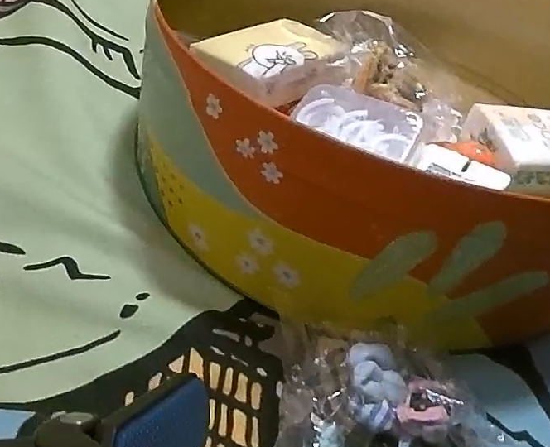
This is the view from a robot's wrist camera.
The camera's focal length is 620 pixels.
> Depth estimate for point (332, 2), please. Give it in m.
0.384
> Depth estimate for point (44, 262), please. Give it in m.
0.224
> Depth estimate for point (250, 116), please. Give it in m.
0.194
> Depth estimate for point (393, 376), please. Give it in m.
0.194
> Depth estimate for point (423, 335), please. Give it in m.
0.222
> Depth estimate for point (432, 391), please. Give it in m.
0.191
